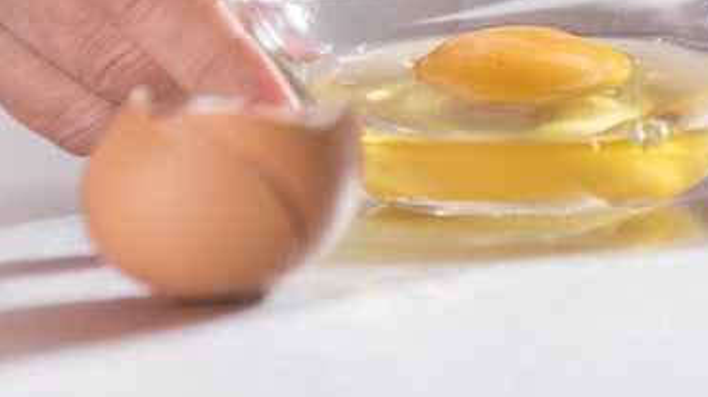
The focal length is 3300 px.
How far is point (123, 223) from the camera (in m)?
0.583
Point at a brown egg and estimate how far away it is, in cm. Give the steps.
Location: (219, 194)
Edge pixels: (83, 210), (357, 177)
Span in the image = sqrt((357 - 83)^2 + (210 - 177)^2) = 276 px
Physical span: about 4.9 cm
Depth = focal length * physical span / span in the image = 3300 * 4.9 / 276 = 58.6 cm
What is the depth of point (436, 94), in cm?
64.2
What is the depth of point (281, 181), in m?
0.579
